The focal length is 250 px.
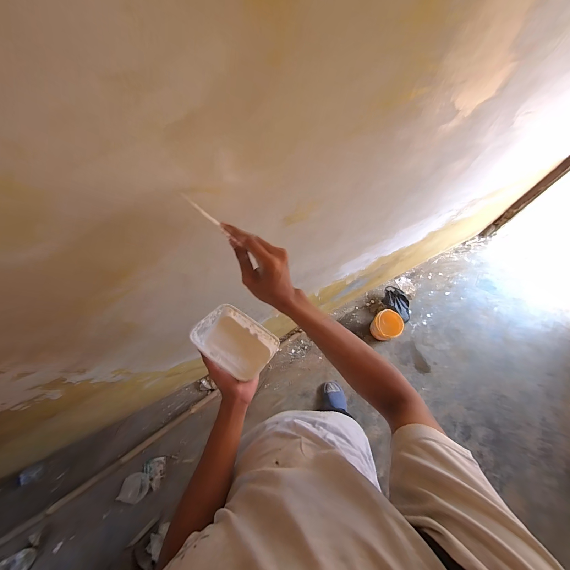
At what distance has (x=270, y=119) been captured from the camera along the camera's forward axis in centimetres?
37.0

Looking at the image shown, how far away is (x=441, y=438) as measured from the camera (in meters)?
0.30

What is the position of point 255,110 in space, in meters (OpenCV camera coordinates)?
(-0.041, -0.243, 0.348)

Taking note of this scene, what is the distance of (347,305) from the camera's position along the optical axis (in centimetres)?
163.8

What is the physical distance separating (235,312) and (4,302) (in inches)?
16.00

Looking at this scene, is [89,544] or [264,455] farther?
[89,544]

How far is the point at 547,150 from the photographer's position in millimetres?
1222

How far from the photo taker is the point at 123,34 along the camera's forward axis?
0.738ft

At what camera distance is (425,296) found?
1629mm

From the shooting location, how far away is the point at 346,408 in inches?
54.67

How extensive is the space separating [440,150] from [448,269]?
129.0 cm

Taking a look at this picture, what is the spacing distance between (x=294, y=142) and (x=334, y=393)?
135.0cm

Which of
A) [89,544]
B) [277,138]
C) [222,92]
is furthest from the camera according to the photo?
[89,544]

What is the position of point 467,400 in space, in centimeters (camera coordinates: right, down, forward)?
(101.2, 63.9, 138.3)

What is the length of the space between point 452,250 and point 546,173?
1.925 ft

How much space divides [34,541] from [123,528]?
371mm

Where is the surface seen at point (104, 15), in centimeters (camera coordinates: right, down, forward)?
(-15.3, -22.9, 21.2)

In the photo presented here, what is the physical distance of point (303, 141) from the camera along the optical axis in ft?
1.39

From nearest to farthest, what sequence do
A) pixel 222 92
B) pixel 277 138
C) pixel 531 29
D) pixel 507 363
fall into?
1. pixel 222 92
2. pixel 277 138
3. pixel 531 29
4. pixel 507 363

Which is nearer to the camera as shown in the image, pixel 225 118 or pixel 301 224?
pixel 225 118

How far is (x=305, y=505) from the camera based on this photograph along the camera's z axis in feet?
0.87

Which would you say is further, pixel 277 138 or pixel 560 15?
pixel 560 15

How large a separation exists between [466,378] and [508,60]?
1555mm
